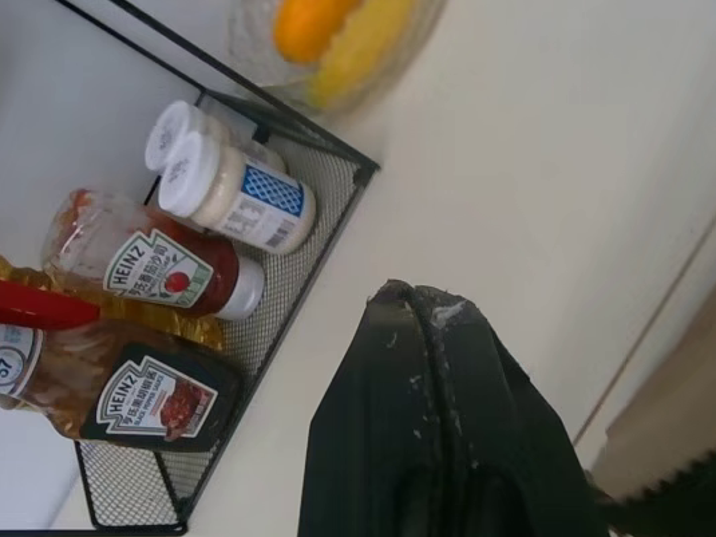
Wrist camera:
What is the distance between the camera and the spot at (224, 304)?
417 mm.
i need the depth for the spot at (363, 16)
356 mm.
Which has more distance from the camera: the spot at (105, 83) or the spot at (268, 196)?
The spot at (105, 83).
